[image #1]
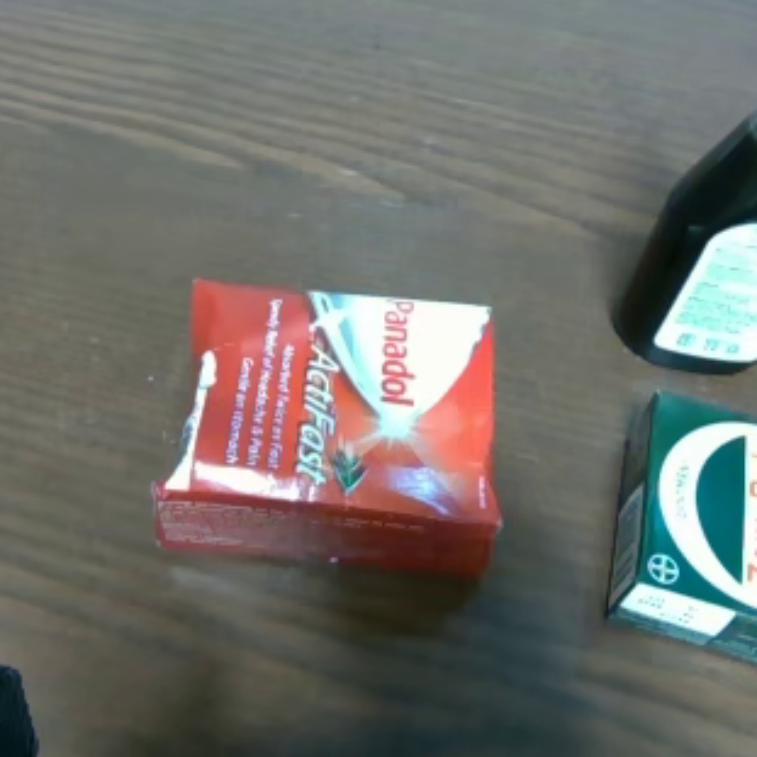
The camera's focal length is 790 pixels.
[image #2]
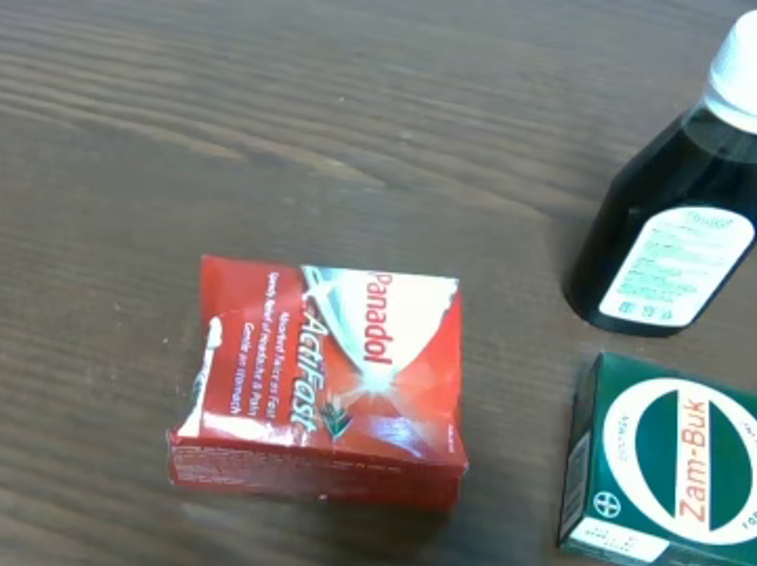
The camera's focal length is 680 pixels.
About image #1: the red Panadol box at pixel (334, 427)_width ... 3.0 inches
